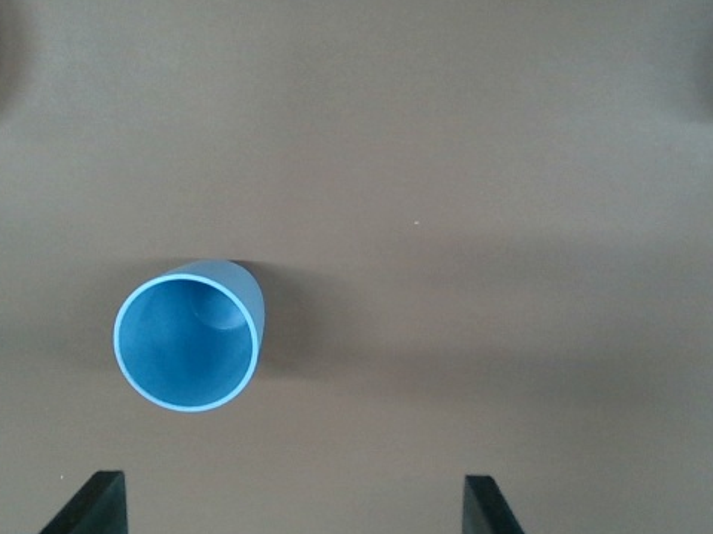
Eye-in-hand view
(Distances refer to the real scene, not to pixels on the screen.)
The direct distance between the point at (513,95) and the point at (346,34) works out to 4.6 inches.
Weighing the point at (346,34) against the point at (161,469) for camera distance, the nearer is the point at (346,34).
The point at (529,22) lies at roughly 15.0 inches from the camera.
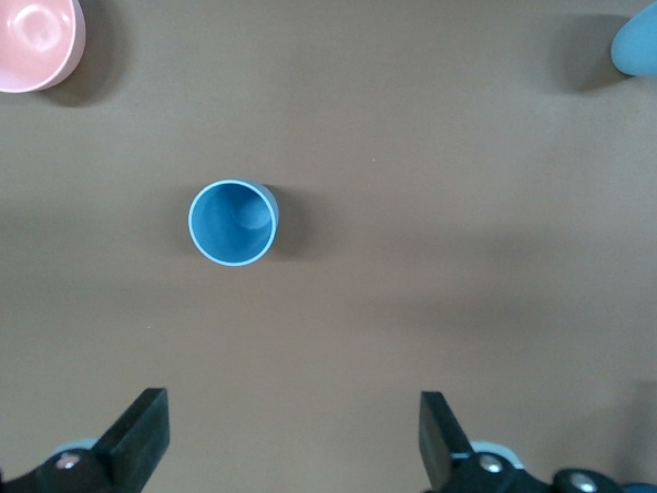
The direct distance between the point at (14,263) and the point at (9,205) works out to 2.7 inches.
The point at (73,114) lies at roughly 18.3 inches from the camera.
